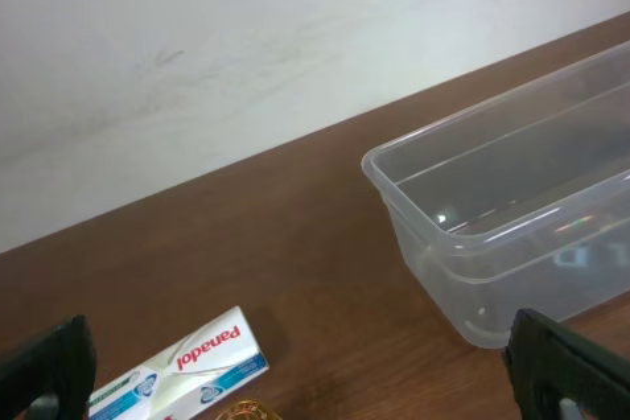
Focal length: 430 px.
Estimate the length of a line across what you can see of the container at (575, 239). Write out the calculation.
Physical span: about 15.2 cm
Edge pixels: (533, 81), (622, 291)
Span in the image = sqrt((622 - 533)^2 + (291 - 81)^2) = 228 px
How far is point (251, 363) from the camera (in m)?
0.286
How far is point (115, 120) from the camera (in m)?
0.571
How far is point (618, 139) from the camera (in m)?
0.355
